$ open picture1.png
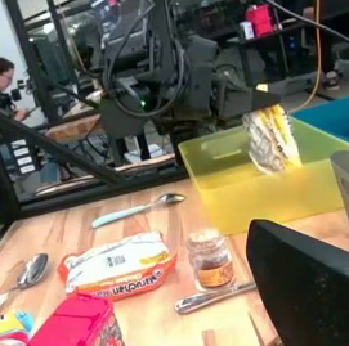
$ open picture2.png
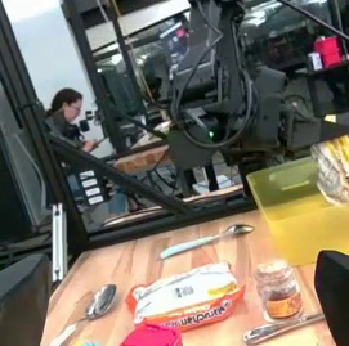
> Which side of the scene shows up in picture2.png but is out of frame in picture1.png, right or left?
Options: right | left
left
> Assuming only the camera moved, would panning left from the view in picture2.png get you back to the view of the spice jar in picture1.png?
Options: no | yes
no
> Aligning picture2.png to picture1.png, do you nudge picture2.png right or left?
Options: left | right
left
